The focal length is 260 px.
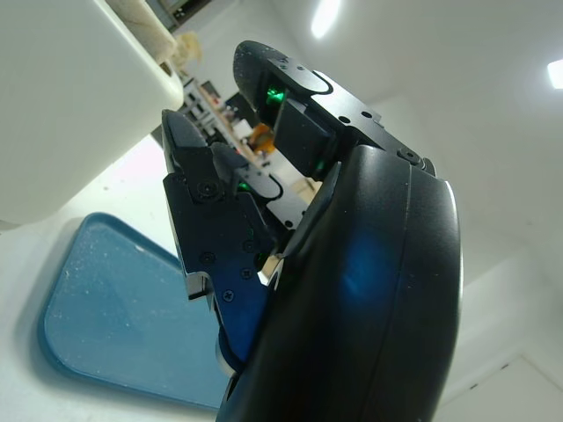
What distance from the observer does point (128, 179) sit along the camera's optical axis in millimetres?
401

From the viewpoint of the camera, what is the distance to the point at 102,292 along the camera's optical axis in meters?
0.238

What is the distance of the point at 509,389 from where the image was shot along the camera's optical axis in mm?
3000

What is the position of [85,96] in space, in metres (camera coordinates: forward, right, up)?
(0.162, -0.115, 0.068)

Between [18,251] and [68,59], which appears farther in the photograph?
[18,251]

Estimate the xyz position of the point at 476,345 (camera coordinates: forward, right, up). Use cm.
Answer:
(339.1, 266.8, -181.1)

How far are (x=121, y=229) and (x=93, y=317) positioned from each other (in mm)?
112

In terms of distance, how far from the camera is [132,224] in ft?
1.121

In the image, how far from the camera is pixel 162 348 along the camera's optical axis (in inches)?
10.15

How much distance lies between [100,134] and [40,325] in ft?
0.449

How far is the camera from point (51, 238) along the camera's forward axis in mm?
227

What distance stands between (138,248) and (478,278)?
4552mm

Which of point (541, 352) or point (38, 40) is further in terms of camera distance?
point (541, 352)

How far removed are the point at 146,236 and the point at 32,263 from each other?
156mm

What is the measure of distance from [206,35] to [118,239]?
6193mm

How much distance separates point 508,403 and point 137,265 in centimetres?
449.5

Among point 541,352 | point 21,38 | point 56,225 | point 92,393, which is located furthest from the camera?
point 541,352

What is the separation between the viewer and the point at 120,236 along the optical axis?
0.301 m

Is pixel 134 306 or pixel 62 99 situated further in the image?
pixel 134 306

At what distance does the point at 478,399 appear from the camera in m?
3.112

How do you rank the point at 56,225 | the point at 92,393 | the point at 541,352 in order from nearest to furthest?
the point at 92,393
the point at 56,225
the point at 541,352

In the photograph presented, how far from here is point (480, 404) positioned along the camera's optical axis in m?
3.059

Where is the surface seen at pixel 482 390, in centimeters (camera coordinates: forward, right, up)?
(314.2, 258.3, -226.2)
